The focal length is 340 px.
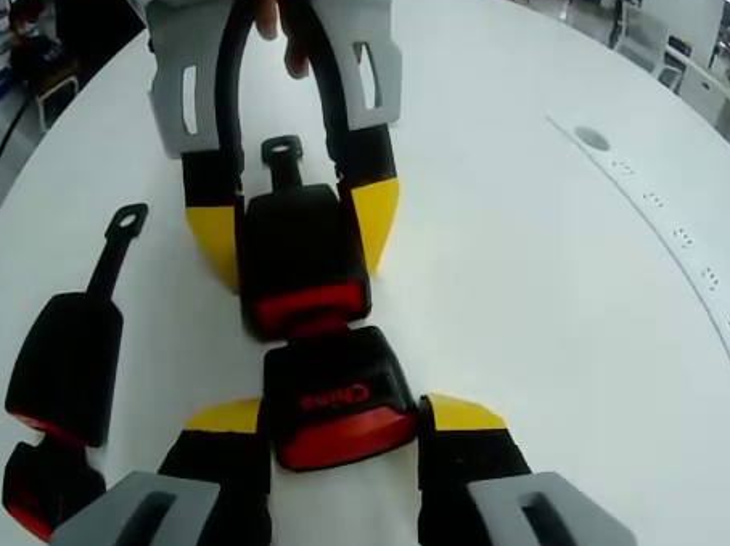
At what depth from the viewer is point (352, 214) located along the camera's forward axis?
14.2cm

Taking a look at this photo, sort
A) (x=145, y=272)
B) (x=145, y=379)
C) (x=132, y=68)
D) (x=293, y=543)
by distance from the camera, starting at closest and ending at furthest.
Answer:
(x=293, y=543) → (x=145, y=379) → (x=145, y=272) → (x=132, y=68)

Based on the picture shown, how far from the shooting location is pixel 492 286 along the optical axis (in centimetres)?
16.5

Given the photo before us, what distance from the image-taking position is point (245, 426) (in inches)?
3.33

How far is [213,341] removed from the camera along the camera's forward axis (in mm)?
143

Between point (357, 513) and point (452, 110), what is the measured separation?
298 millimetres

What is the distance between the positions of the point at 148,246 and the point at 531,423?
0.730 feet

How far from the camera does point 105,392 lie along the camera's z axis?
11.4 centimetres

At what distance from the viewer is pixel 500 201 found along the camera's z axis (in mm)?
202

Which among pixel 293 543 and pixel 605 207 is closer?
pixel 293 543

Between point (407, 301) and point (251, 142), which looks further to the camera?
point (251, 142)

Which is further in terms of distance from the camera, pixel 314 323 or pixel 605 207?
pixel 605 207

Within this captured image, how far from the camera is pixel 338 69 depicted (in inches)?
4.39

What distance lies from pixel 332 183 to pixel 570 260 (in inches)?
6.02

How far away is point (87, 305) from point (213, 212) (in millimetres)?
83

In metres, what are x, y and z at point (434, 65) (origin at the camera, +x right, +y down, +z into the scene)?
(0.087, -0.240, 0.339)

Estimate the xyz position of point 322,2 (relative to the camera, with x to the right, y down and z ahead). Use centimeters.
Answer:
(-1.3, -9.7, 9.3)

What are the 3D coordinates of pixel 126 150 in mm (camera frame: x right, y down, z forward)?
(-214, -111, 238)

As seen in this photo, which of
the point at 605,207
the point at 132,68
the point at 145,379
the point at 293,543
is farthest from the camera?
the point at 132,68

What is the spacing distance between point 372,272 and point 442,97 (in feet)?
0.708

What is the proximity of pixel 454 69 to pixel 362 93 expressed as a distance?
0.287 metres

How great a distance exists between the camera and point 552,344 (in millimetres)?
145

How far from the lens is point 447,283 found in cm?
16.5
